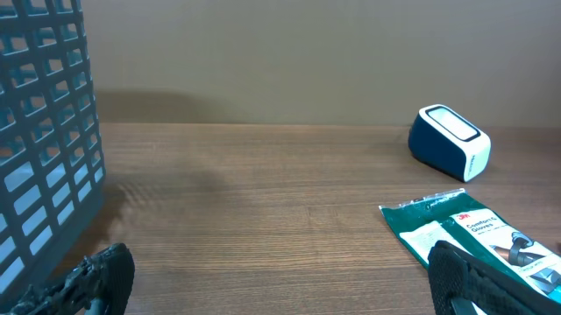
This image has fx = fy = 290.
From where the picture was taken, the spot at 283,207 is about 386 mm away.
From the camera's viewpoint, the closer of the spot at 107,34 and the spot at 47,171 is the spot at 47,171.
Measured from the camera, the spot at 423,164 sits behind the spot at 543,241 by 154 mm.
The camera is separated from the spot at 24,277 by 235 mm.
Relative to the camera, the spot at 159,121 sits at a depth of 607 mm.
